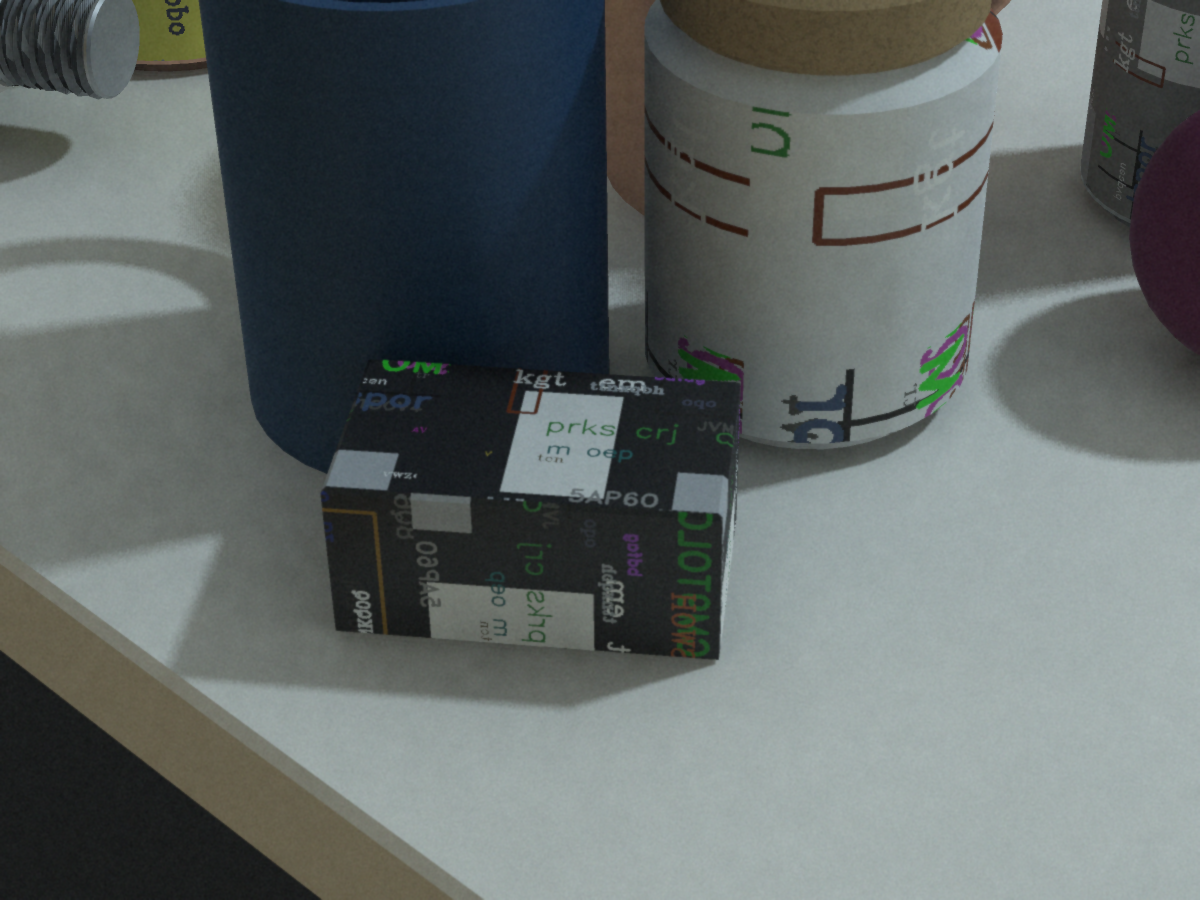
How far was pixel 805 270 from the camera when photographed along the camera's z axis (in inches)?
15.93

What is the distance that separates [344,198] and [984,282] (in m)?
0.155

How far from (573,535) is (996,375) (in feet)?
0.391

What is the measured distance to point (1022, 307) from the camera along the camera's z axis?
1.556 feet

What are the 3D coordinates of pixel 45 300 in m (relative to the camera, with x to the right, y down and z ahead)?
(-0.118, -0.032, 0.481)

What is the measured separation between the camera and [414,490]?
376 mm

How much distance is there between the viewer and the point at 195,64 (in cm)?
55.8

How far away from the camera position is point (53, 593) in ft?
1.335

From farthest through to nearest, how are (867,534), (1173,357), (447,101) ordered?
(1173,357)
(867,534)
(447,101)

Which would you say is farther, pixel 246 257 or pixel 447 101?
pixel 246 257

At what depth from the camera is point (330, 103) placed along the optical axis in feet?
1.247

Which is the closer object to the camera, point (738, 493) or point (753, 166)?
point (753, 166)

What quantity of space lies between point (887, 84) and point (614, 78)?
0.395 feet

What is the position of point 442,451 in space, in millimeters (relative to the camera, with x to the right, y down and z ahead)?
(-27, 0, 384)

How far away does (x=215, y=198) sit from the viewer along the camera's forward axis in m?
0.513

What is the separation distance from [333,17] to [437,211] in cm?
4.0

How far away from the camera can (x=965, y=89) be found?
393 mm

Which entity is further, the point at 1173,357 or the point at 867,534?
the point at 1173,357

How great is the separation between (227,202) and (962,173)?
13.4cm

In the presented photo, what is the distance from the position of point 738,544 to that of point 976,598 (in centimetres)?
4.4

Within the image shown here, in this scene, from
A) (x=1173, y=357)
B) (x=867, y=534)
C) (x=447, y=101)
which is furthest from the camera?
(x=1173, y=357)

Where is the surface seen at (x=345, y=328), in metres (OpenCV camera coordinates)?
(-0.046, -0.022, 0.408)

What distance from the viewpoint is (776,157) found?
392mm
